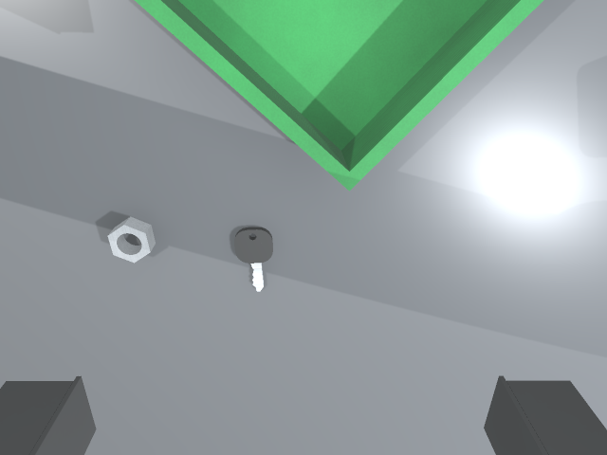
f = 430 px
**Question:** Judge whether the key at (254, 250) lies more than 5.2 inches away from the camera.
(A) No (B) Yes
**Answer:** B

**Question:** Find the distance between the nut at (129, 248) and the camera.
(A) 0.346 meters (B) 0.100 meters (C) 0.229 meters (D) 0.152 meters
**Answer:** C

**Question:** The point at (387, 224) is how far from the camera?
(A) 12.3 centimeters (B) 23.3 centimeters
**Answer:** B

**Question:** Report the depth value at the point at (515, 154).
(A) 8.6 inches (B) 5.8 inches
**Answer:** A

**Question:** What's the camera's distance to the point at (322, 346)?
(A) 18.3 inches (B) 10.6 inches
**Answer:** B

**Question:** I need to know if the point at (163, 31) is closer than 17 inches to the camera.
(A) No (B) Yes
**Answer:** B

